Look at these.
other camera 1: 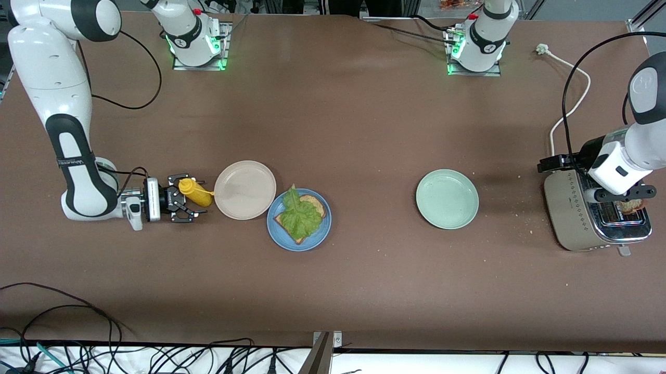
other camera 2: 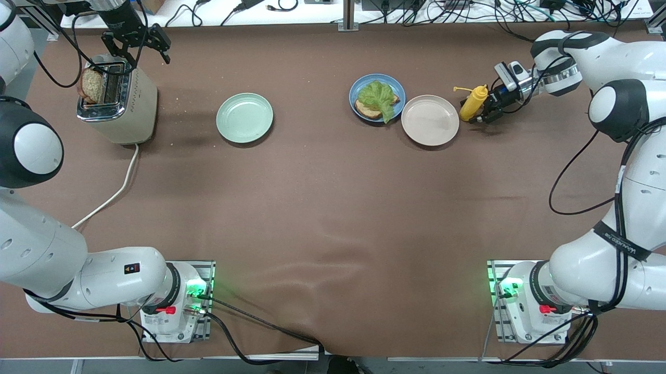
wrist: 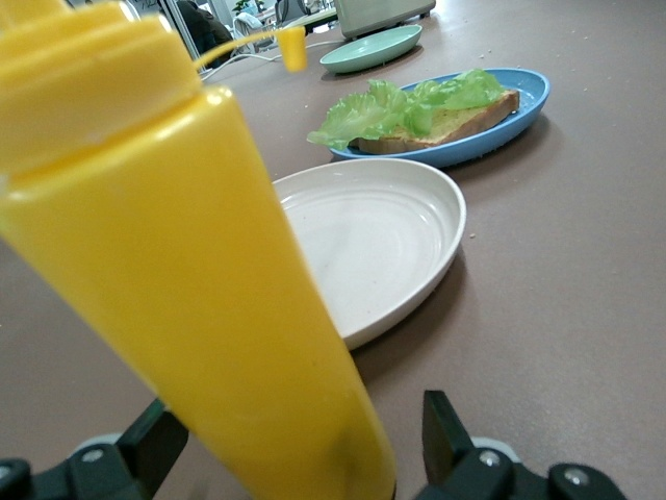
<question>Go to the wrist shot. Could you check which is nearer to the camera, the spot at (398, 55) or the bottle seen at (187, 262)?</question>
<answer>bottle seen at (187, 262)</answer>
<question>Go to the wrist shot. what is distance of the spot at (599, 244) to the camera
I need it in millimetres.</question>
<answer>202</answer>
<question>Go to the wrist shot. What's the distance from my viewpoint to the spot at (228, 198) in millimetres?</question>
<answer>67</answer>
